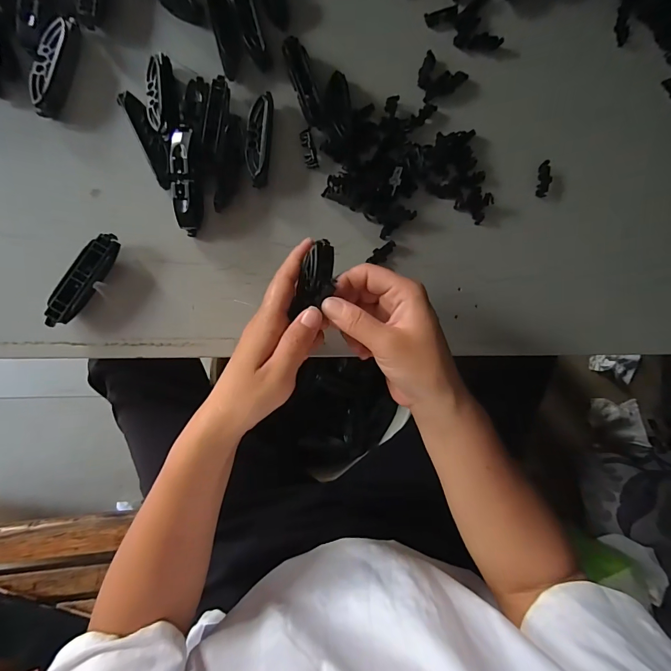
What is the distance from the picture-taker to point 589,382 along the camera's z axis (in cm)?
100.0

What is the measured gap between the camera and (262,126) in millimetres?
319

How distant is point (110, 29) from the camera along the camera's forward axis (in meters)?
0.32

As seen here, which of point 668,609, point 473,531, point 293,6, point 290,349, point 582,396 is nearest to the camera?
point 290,349

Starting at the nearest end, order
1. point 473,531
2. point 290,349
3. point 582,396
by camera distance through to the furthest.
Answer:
point 290,349 < point 473,531 < point 582,396

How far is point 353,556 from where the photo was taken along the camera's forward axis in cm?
34.2

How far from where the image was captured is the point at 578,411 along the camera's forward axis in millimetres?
983

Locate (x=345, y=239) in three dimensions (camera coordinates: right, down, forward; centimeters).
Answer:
(0.9, -8.6, 33.9)

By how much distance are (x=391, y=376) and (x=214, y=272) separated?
17.5cm

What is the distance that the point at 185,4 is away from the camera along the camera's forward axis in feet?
1.05

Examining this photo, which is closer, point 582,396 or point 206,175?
point 206,175

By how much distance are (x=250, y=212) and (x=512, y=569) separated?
1.181 feet

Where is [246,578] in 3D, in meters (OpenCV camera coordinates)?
(-0.089, 0.244, 0.379)

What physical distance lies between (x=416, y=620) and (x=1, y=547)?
582mm

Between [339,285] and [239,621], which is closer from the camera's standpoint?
[339,285]

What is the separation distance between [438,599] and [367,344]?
20.0 cm

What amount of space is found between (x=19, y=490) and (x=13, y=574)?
1.186 ft

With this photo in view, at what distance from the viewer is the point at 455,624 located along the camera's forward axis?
0.26 metres

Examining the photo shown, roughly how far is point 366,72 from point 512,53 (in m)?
0.15

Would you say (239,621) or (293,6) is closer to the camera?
(239,621)

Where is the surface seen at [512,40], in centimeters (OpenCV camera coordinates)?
(17.6, -29.3, 37.4)

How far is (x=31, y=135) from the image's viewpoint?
304 mm

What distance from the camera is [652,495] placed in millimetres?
550
